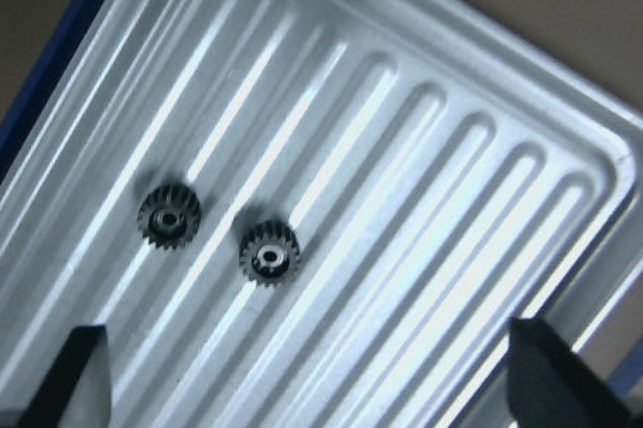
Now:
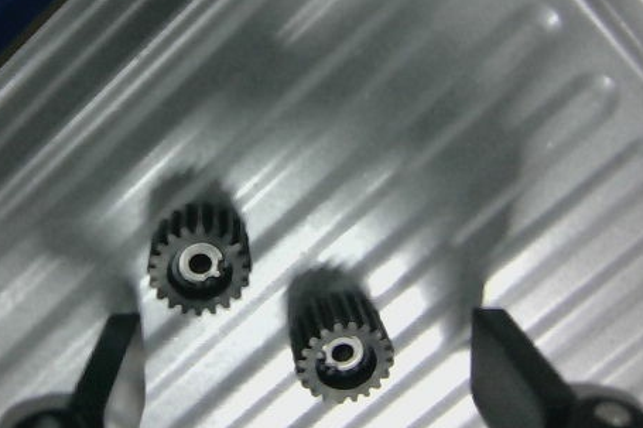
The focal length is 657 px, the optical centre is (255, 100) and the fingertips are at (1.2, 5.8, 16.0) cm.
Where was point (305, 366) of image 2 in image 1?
[245, 262]
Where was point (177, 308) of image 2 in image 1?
[161, 247]
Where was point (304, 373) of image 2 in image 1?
[244, 267]
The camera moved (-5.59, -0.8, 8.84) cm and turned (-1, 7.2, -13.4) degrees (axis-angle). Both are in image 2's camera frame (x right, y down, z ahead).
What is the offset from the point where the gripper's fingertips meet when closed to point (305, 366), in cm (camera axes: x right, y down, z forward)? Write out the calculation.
In image 1: (245, 262)
Lens distortion: small
Without the rotation = (245, 262) rotated by (1, -7.2, 13.4) degrees = (126, 236)
Disparity in x = 126 − 305 = -179 px
Pixels from centre = 126 − 255 = -129 px
Depth = (focal length × move right − pixels from centre × move ahead) ÷ disparity = (657 × (-5.59) − (-129) × 8.84) ÷ (-179) = (-3672.63 − (-1140.36)) ÷ (-179) = -2532.27 ÷ (-179) = 14.1 cm
Right of the camera = (x − centre x) × depth ÷ focal length = (305 − 255) × 14.1 ÷ 657 = 1.1 cm
Down from the camera = (y − centre y) × depth ÷ focal length = (366 − 100) × 14.1 ÷ 657 = 5.7 cm
Offset = (right, down, depth) − fingertips = (1.1, 5.7, 14.1) − (1.2, 5.8, 16.0) = (-0.1, -0.1, -1.9) cm
Between the fingers? yes
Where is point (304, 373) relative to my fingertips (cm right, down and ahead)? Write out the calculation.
In image 1: (244, 267)
Lens distortion: small
Without the rotation = (244, 267) rotated by (1, -7.2, 13.4) degrees = (124, 240)
Disparity in x = 124 − 304 = -180 px
Pixels from centre = 124 − 255 = -131 px
Depth = (focal length × move right − pixels from centre × move ahead) ÷ disparity = (657 × (-5.59) − (-131) × 8.84) ÷ (-180) = (-3672.63 − (-1158.04)) ÷ (-180) = -2514.59 ÷ (-180) = 14.0 cm
Right of the camera = (x − centre x) × depth ÷ focal length = (304 − 255) × 14.0 ÷ 657 = 1.0 cm
Down from the camera = (y − centre y) × depth ÷ focal length = (373 − 100) × 14.0 ÷ 657 = 5.8 cm
Offset = (right, down, depth) − fingertips = (1.0, 5.8, 14.0) − (1.2, 5.8, 16.0) = (-0.2, 0.0, -2.0) cm
Between the fingers? yes
